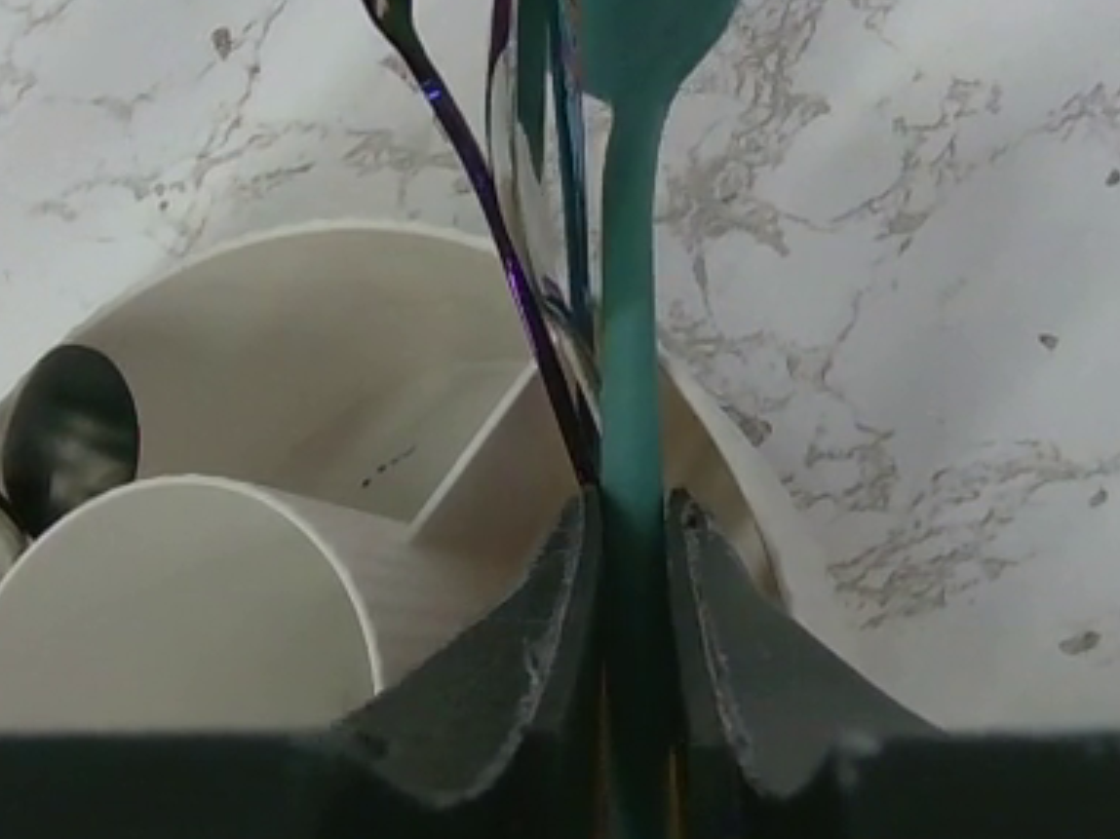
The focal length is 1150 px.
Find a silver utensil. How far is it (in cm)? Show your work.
Pixel: (68, 448)
Opposite edges: (4, 467), (129, 392)
Span in pixels = sqrt((129 - 4)^2 + (467 - 392)^2) = 146 px
Real span: about 2.3 cm
Distance = focal length * real span / span in pixels = 1150 * 2.3 / 146 = 18.1 cm
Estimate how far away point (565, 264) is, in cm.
14.2
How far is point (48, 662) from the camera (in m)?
0.147
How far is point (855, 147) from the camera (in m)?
0.256
